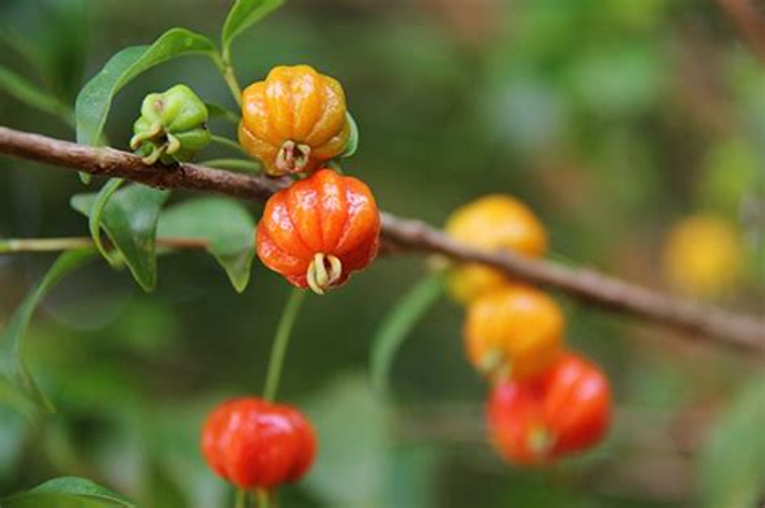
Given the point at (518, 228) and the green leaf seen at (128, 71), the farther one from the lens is the point at (518, 228).
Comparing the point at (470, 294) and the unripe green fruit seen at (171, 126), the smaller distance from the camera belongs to the unripe green fruit seen at (171, 126).
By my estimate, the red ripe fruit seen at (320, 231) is 0.345 meters from the camera.
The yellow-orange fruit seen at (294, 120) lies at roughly 0.350 meters from the camera.
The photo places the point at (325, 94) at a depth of 0.353 meters.
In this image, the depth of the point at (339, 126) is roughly 0.355 meters.
